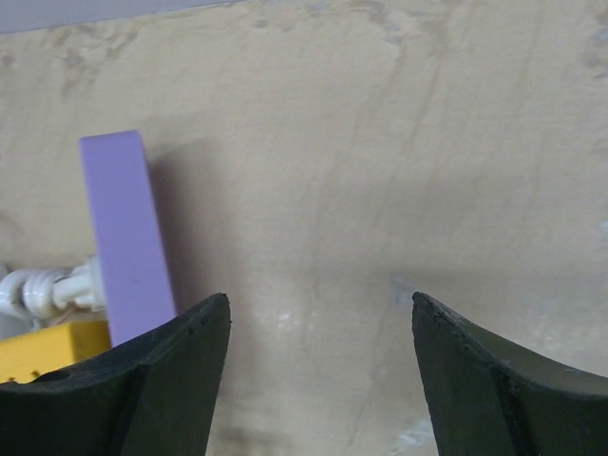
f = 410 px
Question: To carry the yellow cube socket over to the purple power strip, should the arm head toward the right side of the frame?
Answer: yes

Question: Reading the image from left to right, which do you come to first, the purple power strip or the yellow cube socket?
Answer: the yellow cube socket

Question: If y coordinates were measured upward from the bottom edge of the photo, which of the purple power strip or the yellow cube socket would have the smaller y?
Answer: the yellow cube socket

